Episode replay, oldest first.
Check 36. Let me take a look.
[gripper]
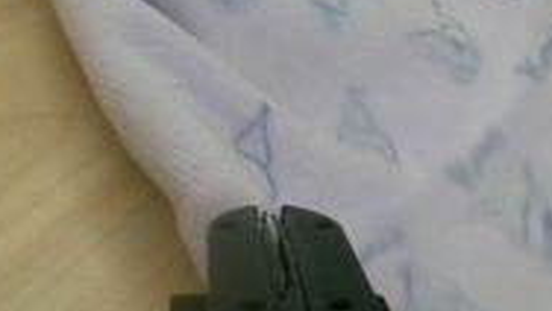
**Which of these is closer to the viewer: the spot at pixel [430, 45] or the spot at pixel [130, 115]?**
The spot at pixel [130, 115] is in front.

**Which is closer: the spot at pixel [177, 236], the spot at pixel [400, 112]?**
The spot at pixel [177, 236] is closer.

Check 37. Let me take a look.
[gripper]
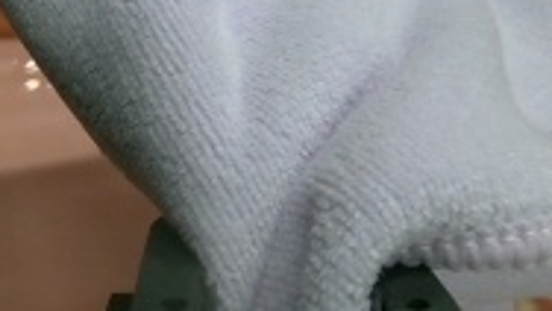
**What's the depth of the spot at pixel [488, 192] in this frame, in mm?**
Looks like 93 mm.

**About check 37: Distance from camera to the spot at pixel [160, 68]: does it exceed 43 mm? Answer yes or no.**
yes

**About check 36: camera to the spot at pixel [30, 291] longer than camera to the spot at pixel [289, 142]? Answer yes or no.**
no

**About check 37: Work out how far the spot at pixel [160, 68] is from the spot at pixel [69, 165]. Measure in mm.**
roughly 196 mm

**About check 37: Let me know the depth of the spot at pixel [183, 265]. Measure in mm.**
Looks like 87 mm.

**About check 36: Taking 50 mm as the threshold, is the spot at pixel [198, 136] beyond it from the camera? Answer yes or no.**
yes

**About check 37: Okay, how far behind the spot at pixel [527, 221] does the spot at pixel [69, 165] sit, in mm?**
Around 184 mm, I think.

